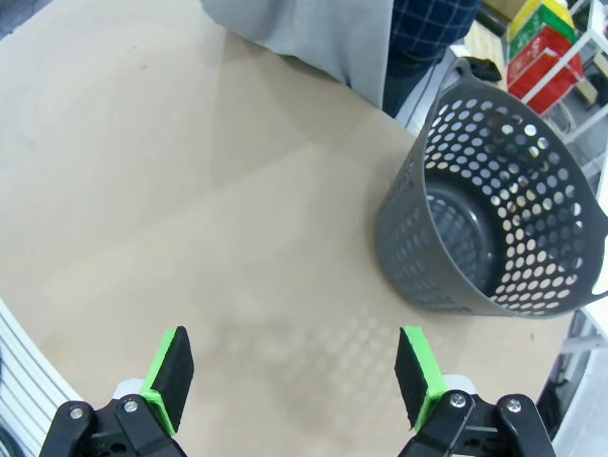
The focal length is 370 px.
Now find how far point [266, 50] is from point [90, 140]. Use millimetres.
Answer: They're about 311 mm apart.
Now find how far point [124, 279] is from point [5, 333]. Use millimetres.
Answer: They're about 334 mm apart.
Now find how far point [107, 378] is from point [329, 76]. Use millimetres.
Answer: They're about 536 mm apart.
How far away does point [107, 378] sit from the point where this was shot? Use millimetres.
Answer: 376 mm.
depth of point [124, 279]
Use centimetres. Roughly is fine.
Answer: Close to 42 cm.
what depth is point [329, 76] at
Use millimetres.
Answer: Its depth is about 553 mm.
